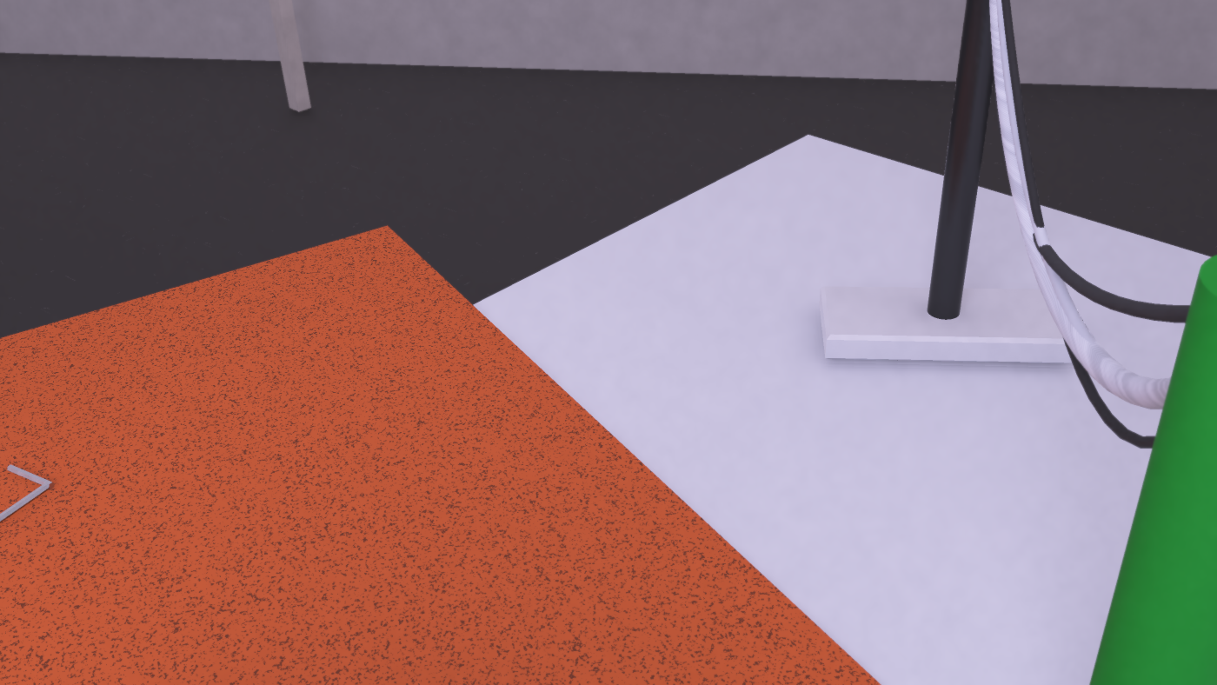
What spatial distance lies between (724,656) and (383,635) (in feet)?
0.429

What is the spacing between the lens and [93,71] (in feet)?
9.447

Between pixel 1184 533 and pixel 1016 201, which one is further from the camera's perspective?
pixel 1016 201

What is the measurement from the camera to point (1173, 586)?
0.897ft

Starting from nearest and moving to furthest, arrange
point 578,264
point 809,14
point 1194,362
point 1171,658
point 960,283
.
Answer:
point 1194,362 → point 1171,658 → point 960,283 → point 578,264 → point 809,14

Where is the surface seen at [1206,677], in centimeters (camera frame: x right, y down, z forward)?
(14.4, 8.1, 28.5)

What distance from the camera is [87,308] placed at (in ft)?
6.259

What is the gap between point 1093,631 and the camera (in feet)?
1.468

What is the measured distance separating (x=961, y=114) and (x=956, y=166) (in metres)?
0.026

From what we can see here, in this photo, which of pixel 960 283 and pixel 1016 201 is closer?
pixel 1016 201

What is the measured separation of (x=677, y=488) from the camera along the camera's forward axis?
20.75 inches

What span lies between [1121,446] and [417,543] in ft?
1.049

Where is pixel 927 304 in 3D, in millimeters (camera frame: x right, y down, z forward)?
(167, -20, 620)

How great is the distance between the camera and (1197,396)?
0.823ft

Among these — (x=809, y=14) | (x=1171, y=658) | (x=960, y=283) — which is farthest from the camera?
(x=809, y=14)

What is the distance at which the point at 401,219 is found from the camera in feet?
7.012

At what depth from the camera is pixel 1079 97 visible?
8.233 feet

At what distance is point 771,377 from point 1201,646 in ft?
1.077

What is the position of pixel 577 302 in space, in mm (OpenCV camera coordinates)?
(-17, -23, 667)

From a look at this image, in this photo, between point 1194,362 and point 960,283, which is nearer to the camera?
point 1194,362

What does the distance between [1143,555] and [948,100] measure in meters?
2.392

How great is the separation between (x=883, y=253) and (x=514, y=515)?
0.306 m

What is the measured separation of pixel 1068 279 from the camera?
1.260 feet
